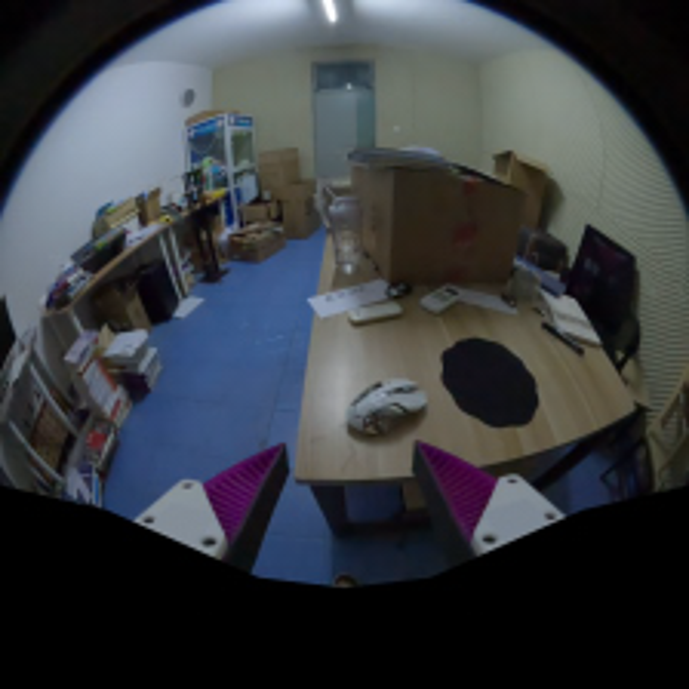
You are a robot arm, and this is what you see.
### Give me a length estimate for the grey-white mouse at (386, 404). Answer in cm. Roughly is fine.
12 centimetres.

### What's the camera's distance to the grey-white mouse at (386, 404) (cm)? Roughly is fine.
36 centimetres.

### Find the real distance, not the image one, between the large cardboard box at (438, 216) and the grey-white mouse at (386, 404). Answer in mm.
474 millimetres.

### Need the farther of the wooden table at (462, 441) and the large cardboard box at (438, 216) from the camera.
The large cardboard box.

